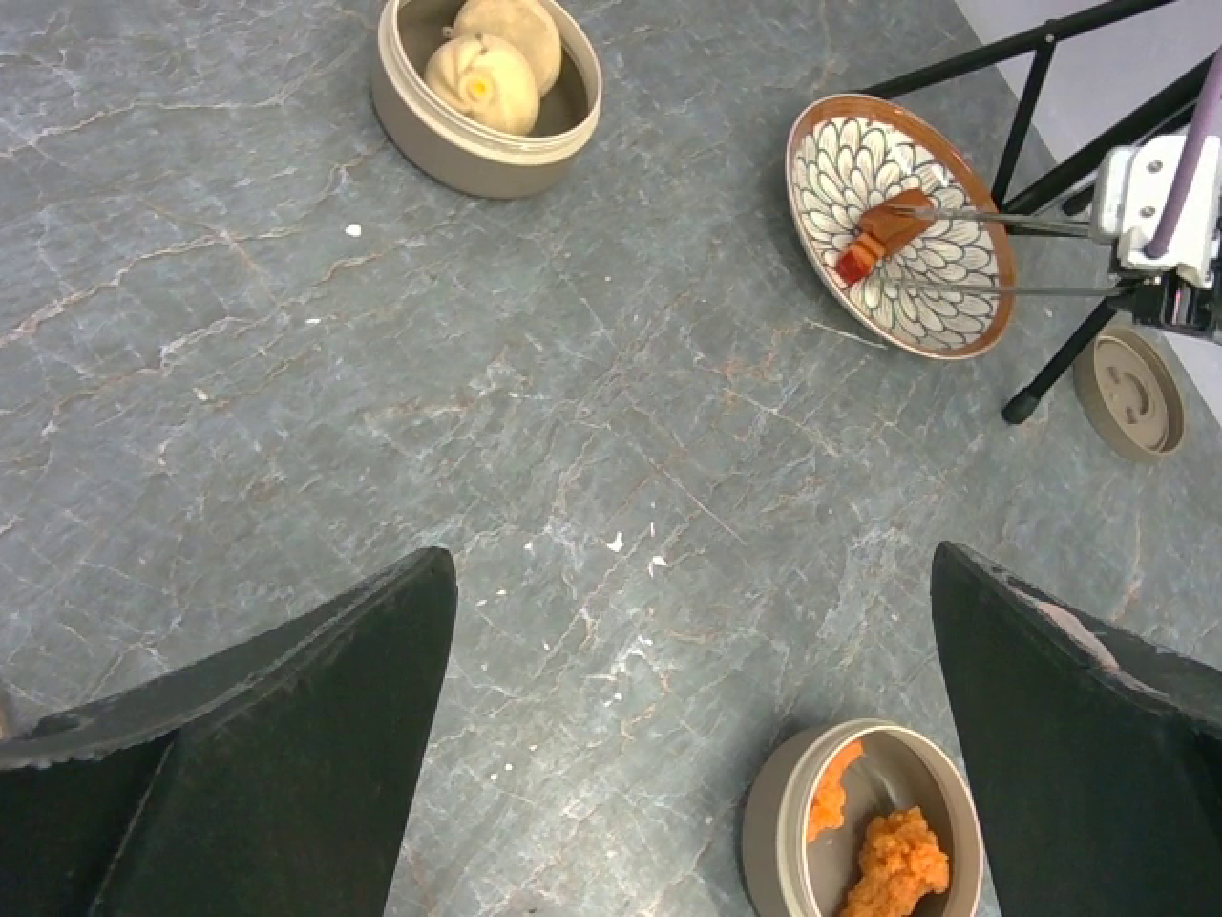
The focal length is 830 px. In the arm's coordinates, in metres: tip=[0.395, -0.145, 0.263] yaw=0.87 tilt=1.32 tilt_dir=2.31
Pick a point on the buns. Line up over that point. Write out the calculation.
Buns: pixel (480, 81)
Spot straight below the gripper: (437, 712)
Error right in the picture ~ -0.024 m (as if seen from straight overhead; perspective puts the point's pixel right of the landing spot)
Error up in the picture ~ 0.297 m
Picture right, in the arm's axes = (cos(yaw), sin(yaw)) = (cos(0.87), sin(0.87)) = (0.645, 0.764)
Picture up, in the arm's axes = (-sin(yaw), cos(yaw)) = (-0.764, 0.645)
Move = error right * picture right + error up * picture up = -0.024 * (0.645, 0.764) + 0.297 * (-0.764, 0.645) = (-0.242, 0.173) m
Target = tip + move = (0.395, -0.145) + (-0.242, 0.173) = (0.153, 0.028) m
Distance to move = sqrt((-0.242)**2 + 0.173**2) = 0.297 m
Lined up already (within 0.02 m)? 0.297 >= 0.02, so no
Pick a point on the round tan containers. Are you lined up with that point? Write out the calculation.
Round tan containers: pixel (451, 149)
Spot straight below the gripper: (437, 712)
Error right in the picture ~ -0.031 m
Error up in the picture ~ 0.263 m
Picture right, in the arm's axes = (cos(yaw), sin(yaw)) = (cos(0.87), sin(0.87)) = (0.645, 0.764)
Picture up, in the arm's axes = (-sin(yaw), cos(yaw)) = (-0.764, 0.645)
Move = error right * picture right + error up * picture up = -0.031 * (0.645, 0.764) + 0.263 * (-0.764, 0.645) = (-0.221, 0.146) m
Target = tip + move = (0.395, -0.145) + (-0.221, 0.146) = (0.174, 0.001) m
Distance to move = sqrt((-0.221)**2 + 0.146**2) = 0.265 m
Lined up (within 0.02 m)? 0.265 >= 0.02, so no
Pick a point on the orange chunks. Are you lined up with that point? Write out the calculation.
Orange chunks: pixel (900, 864)
Spot straight below the gripper: (437, 712)
Error right in the picture ~ 0.226 m
Error up in the picture ~ -0.066 m
Picture right, in the arm's axes = (cos(yaw), sin(yaw)) = (cos(0.87), sin(0.87)) = (0.645, 0.764)
Picture up, in the arm's axes = (-sin(yaw), cos(yaw)) = (-0.764, 0.645)
Move = error right * picture right + error up * picture up = 0.226 * (0.645, 0.764) + (-0.066) * (-0.764, 0.645) = (0.196, 0.130) m
Target = tip + move = (0.395, -0.145) + (0.196, 0.130) = (0.591, -0.015) m
Distance to move = sqrt(0.196**2 + 0.130**2) = 0.235 m
Lined up (within 0.02 m)? 0.235 >= 0.02, so no
